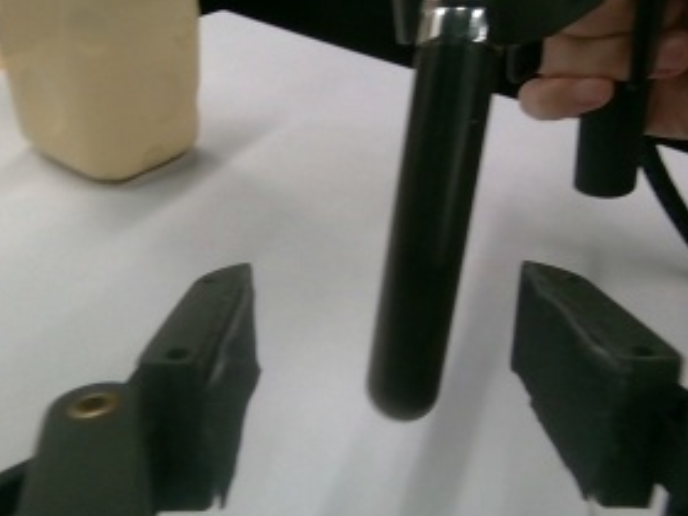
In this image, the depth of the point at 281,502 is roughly 17.3 cm.
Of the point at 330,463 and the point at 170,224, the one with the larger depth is the point at 170,224.
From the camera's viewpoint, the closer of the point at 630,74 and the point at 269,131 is the point at 630,74.
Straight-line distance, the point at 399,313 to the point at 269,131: 29.5 cm.
